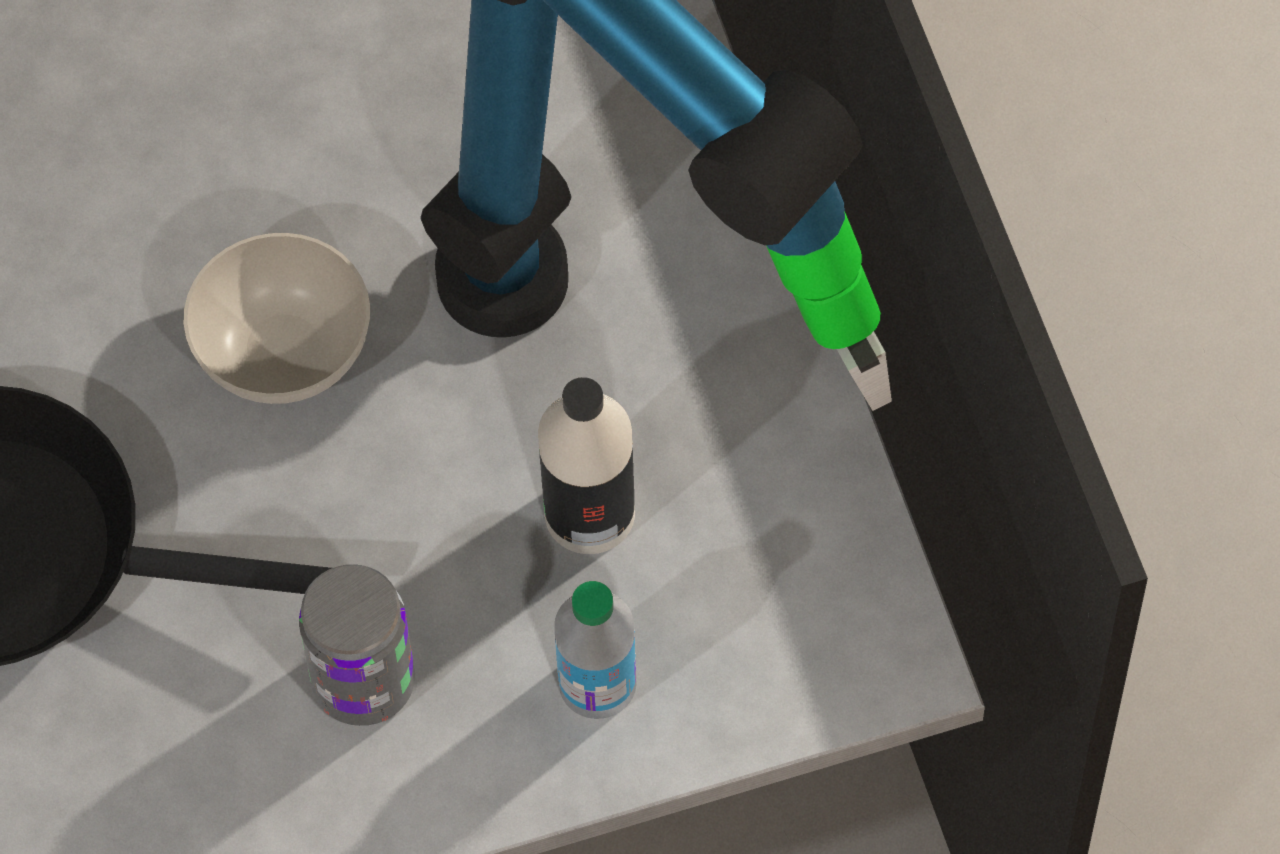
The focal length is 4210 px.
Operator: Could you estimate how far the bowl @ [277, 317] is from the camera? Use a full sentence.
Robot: The distance between the lens and the bowl @ [277, 317] is 3.32 meters.
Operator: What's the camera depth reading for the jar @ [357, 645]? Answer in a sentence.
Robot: The camera's distance to the jar @ [357, 645] comes out to 3.05 meters.
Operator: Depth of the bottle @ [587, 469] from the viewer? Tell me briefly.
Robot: The bottle @ [587, 469] lies at roughly 3.11 meters from the camera.
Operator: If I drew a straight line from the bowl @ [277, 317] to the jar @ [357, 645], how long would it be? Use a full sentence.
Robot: In the real scene, the bowl @ [277, 317] and the jar @ [357, 645] are separated by 0.37 meters, point to point.
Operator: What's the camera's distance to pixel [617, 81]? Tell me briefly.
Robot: Pixel [617, 81] lies at roughly 3.42 meters from the camera.
